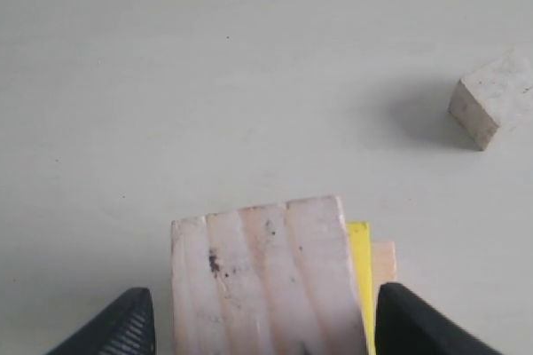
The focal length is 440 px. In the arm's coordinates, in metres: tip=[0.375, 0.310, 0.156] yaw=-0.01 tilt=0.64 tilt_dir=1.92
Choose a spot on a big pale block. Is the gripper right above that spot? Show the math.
Big pale block: pixel (270, 321)
Spot straight below the gripper: (265, 319)
Gap right in the picture: about 0.004 m
Gap up in the picture: about 0.000 m
Picture right, in the arm's axes = (cos(yaw), sin(yaw)) = (cos(-0.01), sin(-0.01)) = (1.000, -0.010)
Picture up, in the arm's axes = (-sin(yaw), cos(yaw)) = (0.010, 1.000)
Move = gap right * picture right + gap up * picture up = 0.004 * (1.000, -0.010) + 0.000 * (0.010, 1.000) = (0.004, 0.000) m
New position = tip + move = (0.375, 0.310) + (0.004, 0.000) = (0.379, 0.310) m
Length of the move = sqrt(0.004^2 + 0.000^2) = 0.004 m
Lined up (within 0.02 m)? 0.004 < 0.02, so yes
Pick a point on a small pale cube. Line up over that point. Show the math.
Small pale cube: pixel (502, 93)
Spot straight below the gripper: (265, 319)
Gap right in the picture: about 0.112 m
Gap up in the picture: about 0.130 m
Picture right, in the arm's axes = (cos(yaw), sin(yaw)) = (cos(-0.01), sin(-0.01)) = (1.000, -0.010)
Picture up, in the arm's axes = (-sin(yaw), cos(yaw)) = (0.010, 1.000)
Move = gap right * picture right + gap up * picture up = 0.112 * (1.000, -0.010) + 0.130 * (0.010, 1.000) = (0.113, 0.129) m
New position = tip + move = (0.375, 0.310) + (0.113, 0.129) = (0.488, 0.439) m
Length of the move = sqrt(0.113^2 + 0.129^2) = 0.171 m
Lined up already (within 0.02 m)? 0.171 >= 0.02, so no
